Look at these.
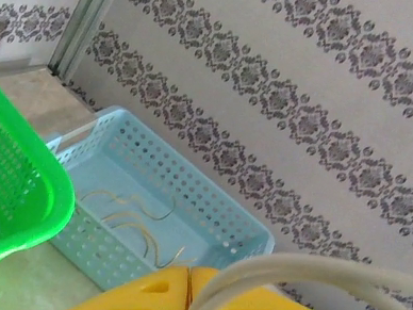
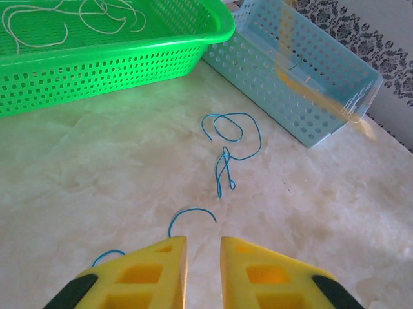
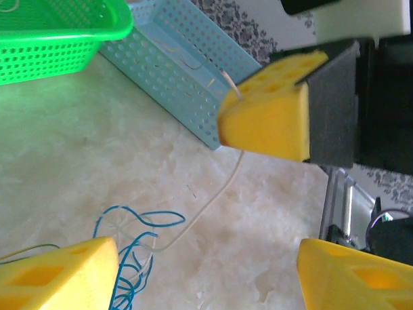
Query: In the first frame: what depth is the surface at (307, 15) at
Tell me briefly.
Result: Around 60.4 cm.
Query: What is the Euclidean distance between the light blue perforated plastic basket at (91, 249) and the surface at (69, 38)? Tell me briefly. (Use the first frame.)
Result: ~45.1 cm
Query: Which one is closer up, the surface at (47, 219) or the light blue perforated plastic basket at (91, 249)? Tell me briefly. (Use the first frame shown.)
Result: The surface at (47, 219), it seems.
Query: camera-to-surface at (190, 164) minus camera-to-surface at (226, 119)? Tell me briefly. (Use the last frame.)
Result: Around 27.0 cm deeper.
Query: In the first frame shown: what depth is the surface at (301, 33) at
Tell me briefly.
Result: 61.4 cm from the camera.
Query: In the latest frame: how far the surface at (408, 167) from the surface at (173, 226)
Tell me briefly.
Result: 24.5 cm or so.
